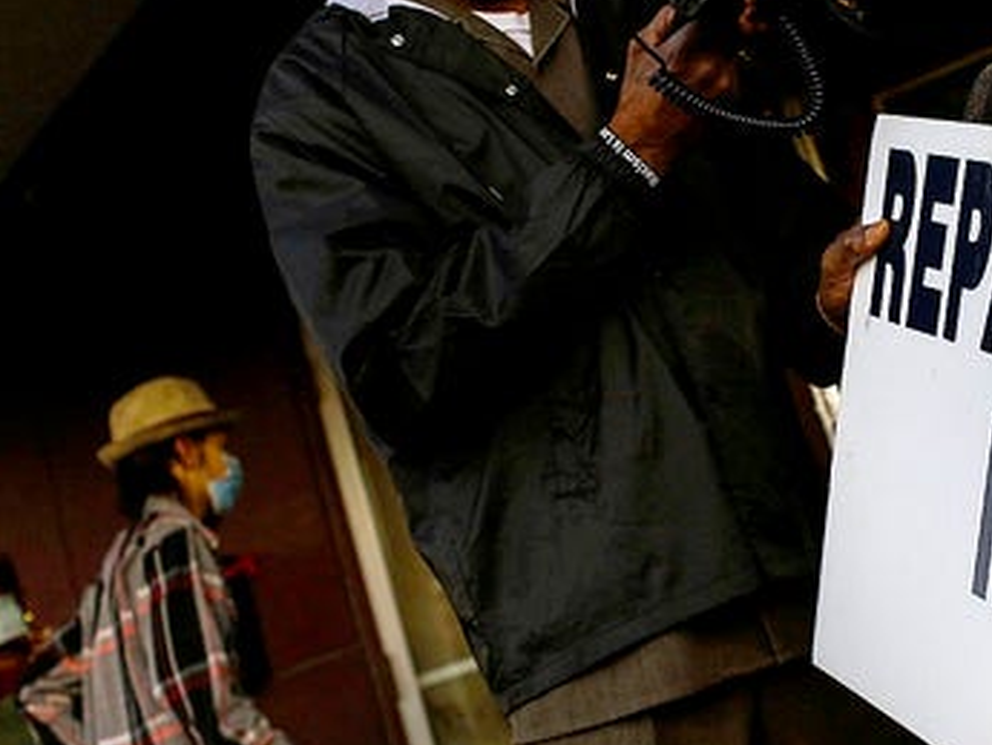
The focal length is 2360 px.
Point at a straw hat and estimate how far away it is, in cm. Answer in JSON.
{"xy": [159, 415], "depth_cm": 422.7}
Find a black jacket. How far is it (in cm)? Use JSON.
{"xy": [547, 332], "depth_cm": 226.4}
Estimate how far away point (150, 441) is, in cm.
415.5
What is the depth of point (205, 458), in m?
4.255
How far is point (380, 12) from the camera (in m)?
2.392
